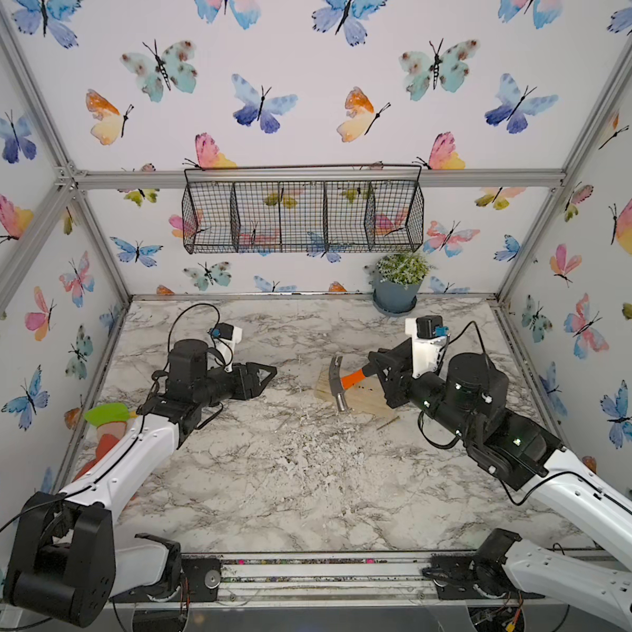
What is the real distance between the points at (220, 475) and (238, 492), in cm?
5.7
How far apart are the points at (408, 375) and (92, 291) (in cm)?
91.0
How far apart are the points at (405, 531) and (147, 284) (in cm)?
98.6
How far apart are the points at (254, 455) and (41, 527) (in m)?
0.54
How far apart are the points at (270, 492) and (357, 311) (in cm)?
58.9
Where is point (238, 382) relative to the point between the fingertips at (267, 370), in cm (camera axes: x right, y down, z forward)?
-4.7, 1.4, -9.4
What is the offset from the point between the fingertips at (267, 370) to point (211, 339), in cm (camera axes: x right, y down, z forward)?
-9.7, -6.5, -9.3
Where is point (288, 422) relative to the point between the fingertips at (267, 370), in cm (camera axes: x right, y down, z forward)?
4.2, 14.0, 14.1
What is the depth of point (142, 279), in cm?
122.4
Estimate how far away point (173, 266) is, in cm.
120.0
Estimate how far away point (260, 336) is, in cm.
114.3
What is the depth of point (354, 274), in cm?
122.4
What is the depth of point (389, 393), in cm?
62.7
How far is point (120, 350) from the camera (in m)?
1.11
